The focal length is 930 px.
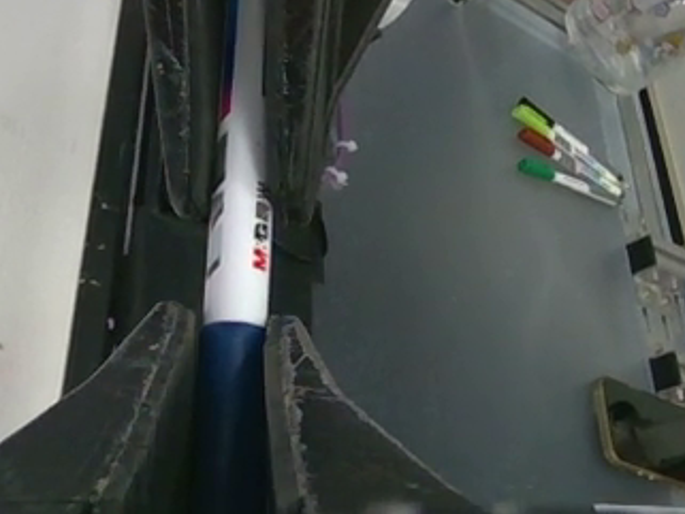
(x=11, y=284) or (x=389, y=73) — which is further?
(x=389, y=73)

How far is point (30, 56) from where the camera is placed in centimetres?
54.0

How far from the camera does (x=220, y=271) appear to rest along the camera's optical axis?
142 mm

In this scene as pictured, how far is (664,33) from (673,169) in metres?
1.739

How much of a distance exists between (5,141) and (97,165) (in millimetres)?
57

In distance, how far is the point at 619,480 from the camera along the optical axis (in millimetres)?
750

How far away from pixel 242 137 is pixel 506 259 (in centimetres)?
64.0

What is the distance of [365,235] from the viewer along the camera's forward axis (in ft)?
2.201

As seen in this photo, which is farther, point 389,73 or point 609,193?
point 609,193

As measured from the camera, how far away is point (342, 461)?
0.086 metres

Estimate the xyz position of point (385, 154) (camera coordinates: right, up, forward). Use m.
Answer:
(0.031, 0.080, 0.721)

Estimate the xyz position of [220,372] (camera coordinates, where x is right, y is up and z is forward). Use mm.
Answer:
(-18, -17, 134)

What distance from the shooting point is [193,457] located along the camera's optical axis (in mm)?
127

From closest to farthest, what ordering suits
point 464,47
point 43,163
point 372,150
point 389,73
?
point 43,163 < point 372,150 < point 389,73 < point 464,47

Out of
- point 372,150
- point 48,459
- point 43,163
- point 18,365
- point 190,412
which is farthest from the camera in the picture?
point 372,150

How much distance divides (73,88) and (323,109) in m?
0.438

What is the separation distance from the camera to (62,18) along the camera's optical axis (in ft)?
1.863

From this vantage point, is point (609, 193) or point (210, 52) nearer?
point (210, 52)

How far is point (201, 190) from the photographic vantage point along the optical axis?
150 mm

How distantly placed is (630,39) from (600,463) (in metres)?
0.449

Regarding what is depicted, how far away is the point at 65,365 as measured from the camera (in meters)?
0.479

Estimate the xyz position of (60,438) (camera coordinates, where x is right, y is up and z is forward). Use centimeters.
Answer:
(-2.8, -1.8, 8.9)

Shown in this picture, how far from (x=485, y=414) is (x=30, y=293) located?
34.4 centimetres
